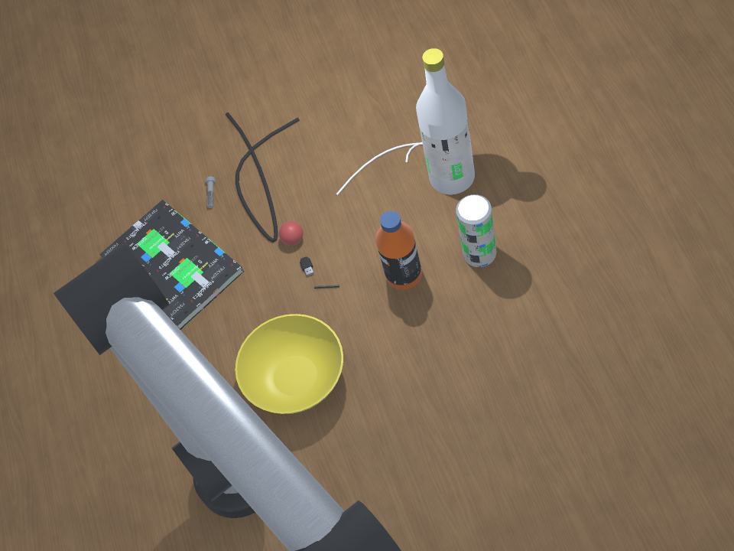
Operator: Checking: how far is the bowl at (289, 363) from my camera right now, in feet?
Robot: 6
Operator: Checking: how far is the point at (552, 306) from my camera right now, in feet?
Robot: 6
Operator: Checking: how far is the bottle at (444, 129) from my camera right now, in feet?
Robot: 6
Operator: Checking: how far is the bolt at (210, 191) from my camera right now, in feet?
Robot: 7
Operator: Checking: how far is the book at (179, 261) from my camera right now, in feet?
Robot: 6
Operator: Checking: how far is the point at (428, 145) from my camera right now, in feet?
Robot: 6
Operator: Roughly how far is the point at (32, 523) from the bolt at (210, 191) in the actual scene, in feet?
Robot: 2
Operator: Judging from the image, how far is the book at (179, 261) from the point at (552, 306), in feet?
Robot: 2
